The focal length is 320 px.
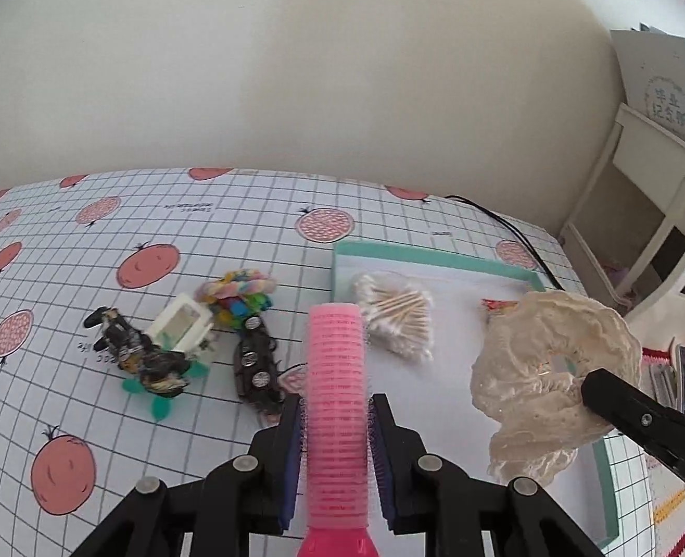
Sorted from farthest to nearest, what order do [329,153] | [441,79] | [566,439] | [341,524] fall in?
[329,153] → [441,79] → [566,439] → [341,524]

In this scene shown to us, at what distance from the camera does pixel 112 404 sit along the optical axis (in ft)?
0.591

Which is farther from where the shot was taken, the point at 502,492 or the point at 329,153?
the point at 329,153

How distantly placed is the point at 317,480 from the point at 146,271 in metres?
0.276

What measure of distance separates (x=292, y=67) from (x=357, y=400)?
1.574 ft

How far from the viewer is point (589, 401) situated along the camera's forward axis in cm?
10.4

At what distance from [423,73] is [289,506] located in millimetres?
521

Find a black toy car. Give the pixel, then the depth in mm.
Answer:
[256,366], 193 mm

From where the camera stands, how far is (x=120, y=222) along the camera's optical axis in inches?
13.09

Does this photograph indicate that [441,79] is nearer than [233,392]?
No

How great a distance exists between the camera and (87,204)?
359 mm

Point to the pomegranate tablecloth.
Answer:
(47,285)

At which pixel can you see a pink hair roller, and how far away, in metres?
(338, 412), 0.101 metres

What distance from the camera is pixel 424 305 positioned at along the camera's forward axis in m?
0.258

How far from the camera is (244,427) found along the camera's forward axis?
191 millimetres

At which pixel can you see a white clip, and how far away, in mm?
(180,323), 212 mm

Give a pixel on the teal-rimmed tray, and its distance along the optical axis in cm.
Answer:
(429, 261), 31.3 cm

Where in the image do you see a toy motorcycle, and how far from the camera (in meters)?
(136, 355), 0.169 meters

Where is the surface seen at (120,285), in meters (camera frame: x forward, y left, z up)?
(0.262, 0.218, 0.000)

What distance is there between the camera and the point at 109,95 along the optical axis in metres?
0.396

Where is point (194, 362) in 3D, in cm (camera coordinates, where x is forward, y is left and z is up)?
(20.4, 10.5, -5.7)

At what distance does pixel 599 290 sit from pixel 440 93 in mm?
403

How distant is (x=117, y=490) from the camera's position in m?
0.137
